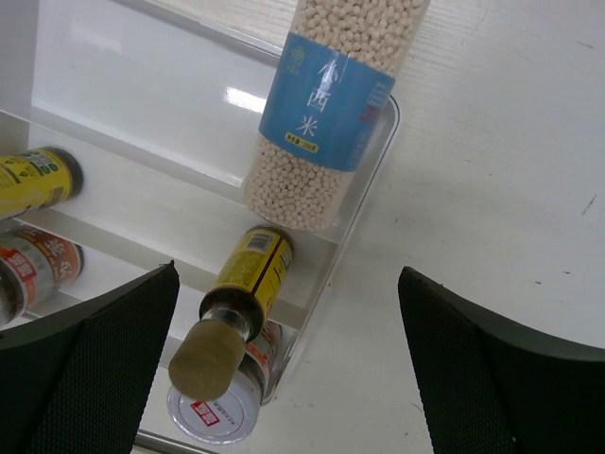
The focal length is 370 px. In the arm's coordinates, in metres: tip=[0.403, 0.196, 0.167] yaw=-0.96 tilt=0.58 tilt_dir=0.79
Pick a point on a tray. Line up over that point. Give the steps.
Tray: at (149, 92)
Where the gripper would land: (307, 218)
Offset right in the picture ~ -0.125 m
Offset up in the picture ~ 0.074 m
Picture right, in the arm's axes = (cos(yaw), sin(yaw)) = (cos(-0.96), sin(-0.96)) = (0.574, -0.819)
Picture up, in the arm's axes = (-sin(yaw), cos(yaw)) = (0.819, 0.574)
Move = offset right * picture right + offset up * picture up = -0.125 * (0.574, -0.819) + 0.074 * (0.819, 0.574) = (-0.011, 0.145) m
Target = tip + move = (0.403, 0.196) + (-0.011, 0.145) = (0.392, 0.341) m
Distance to move = sqrt((-0.011)**2 + 0.145**2) = 0.145 m
Lined up before moving (within 0.02 m)? 0.145 >= 0.02, so no
